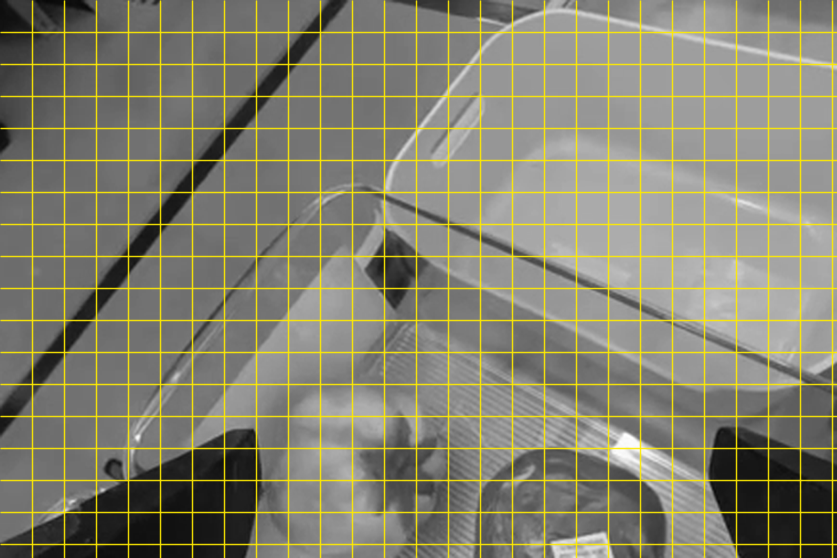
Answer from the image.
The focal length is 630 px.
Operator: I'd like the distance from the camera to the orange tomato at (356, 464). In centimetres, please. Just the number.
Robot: 24.7
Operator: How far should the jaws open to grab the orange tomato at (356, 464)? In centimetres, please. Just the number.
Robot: 6.9
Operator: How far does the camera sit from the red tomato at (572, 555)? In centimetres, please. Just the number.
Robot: 21.5
